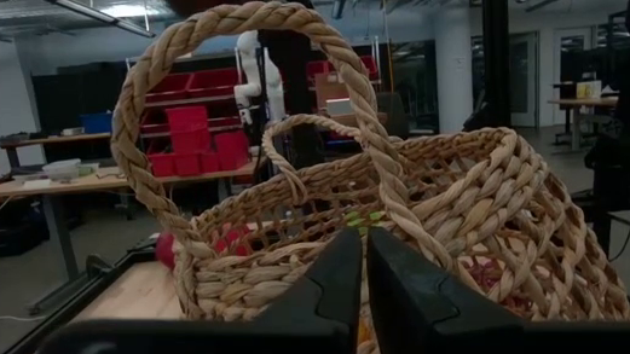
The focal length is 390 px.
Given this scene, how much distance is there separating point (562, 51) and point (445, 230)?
588.8 centimetres

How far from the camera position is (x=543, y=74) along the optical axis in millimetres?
4936

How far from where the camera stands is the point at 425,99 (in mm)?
5045

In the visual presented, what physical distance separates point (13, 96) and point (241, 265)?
19.865 ft

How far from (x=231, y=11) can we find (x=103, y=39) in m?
5.783

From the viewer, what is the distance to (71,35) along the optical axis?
16.378 ft

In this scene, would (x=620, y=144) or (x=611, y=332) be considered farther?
(x=620, y=144)

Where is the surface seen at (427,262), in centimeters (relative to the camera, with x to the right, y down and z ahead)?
(2.3, 1.8, 8.0)

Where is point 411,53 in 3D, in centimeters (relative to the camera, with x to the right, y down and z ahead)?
(125.0, -159.0, 499.5)

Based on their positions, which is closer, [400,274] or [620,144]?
[400,274]

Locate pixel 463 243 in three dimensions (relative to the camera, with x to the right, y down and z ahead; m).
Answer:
(0.053, 0.024, 0.136)

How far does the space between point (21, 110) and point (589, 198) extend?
592.7 cm

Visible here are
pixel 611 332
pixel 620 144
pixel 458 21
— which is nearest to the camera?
pixel 611 332

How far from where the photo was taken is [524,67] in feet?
16.370

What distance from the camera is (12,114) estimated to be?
488.3cm

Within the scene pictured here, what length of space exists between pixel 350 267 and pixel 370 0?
17.453 feet

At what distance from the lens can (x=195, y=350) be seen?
0.110 feet

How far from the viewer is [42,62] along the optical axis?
197.28 inches

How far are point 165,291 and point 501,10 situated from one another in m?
0.723

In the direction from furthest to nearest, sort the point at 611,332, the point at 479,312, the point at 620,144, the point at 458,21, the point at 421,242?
the point at 458,21 > the point at 620,144 > the point at 421,242 > the point at 479,312 > the point at 611,332

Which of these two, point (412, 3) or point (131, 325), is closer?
point (131, 325)

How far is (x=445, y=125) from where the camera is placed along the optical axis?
16.432 ft

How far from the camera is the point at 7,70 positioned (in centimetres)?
490.3
